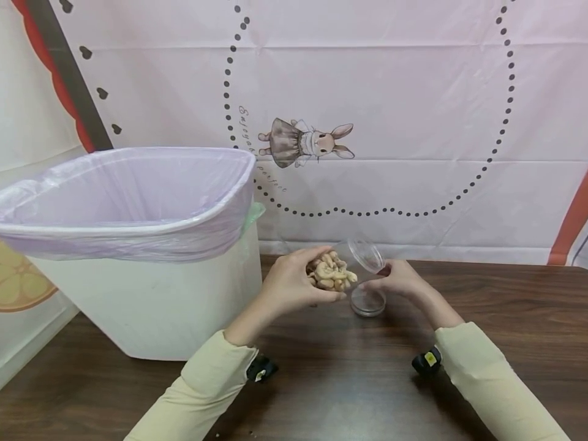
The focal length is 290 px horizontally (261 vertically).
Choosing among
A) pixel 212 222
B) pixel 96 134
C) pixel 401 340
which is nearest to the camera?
pixel 212 222

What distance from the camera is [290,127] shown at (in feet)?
1.700

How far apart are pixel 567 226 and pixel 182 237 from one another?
68.9 cm

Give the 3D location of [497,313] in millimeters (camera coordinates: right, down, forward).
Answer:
(351, 180, 460)

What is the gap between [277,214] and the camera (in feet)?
2.016

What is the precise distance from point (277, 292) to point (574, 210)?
597mm

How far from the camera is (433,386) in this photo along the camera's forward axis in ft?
1.195

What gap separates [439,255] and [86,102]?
734 millimetres

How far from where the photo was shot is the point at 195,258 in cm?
31.6

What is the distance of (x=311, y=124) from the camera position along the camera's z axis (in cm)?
51.2

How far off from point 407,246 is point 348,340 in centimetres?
25.9

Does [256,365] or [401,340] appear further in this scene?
[401,340]

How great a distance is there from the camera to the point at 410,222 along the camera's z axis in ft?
1.880

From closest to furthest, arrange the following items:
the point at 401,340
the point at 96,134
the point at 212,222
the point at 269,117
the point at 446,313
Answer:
the point at 212,222
the point at 446,313
the point at 401,340
the point at 269,117
the point at 96,134

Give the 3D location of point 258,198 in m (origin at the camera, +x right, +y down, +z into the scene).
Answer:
(-0.069, -0.050, 0.590)

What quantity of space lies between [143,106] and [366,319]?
1.828 feet

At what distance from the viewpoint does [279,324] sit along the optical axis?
498 mm

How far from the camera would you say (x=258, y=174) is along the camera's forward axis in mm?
566

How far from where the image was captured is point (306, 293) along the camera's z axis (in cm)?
34.4

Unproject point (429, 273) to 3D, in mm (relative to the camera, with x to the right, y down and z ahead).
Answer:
(284, 122, 574)

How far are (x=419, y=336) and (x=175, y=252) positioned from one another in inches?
15.67

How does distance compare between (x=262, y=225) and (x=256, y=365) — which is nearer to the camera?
(x=256, y=365)
